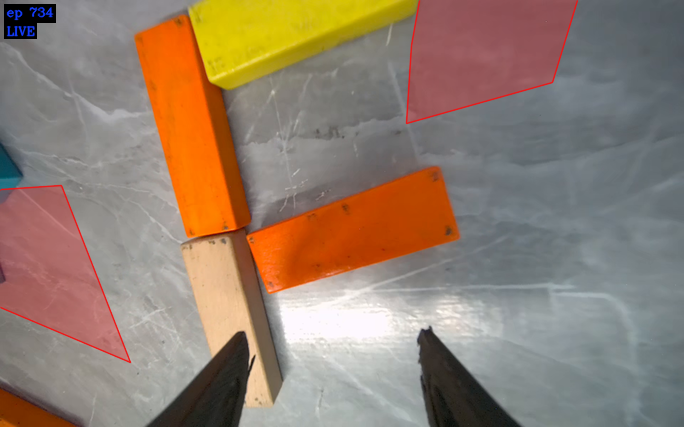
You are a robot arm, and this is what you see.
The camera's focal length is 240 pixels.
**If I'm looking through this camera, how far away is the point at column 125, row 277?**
About 15.2 cm

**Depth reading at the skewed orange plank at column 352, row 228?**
About 10.4 cm

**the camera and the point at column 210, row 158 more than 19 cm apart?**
No

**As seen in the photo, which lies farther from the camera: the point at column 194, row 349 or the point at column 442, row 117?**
The point at column 194, row 349

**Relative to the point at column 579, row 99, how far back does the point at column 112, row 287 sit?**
About 6.1 cm

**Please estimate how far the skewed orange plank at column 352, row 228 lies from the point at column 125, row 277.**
About 15.1 cm

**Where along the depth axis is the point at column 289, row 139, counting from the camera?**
About 11.8 cm

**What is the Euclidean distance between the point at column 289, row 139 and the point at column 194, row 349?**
About 13.6 cm

